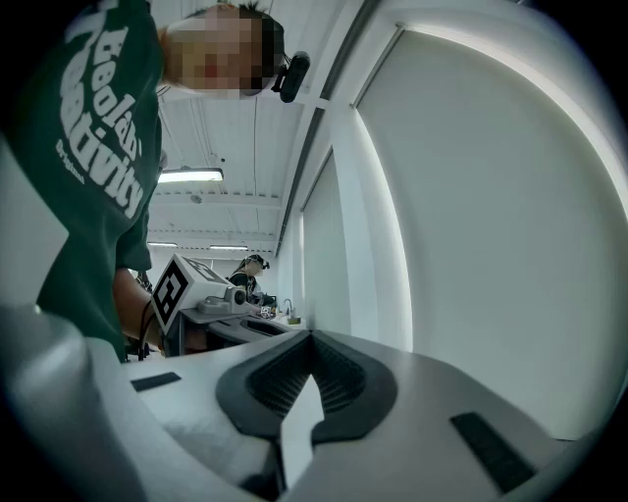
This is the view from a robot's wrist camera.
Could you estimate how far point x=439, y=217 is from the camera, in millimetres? 433 millimetres
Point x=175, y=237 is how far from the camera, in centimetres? 334.5 centimetres
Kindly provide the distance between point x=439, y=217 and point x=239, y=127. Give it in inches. 77.0 inches
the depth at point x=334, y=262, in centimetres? 123.2 centimetres
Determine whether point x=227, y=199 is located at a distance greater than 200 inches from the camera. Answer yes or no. No
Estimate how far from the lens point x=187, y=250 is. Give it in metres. 3.981 metres
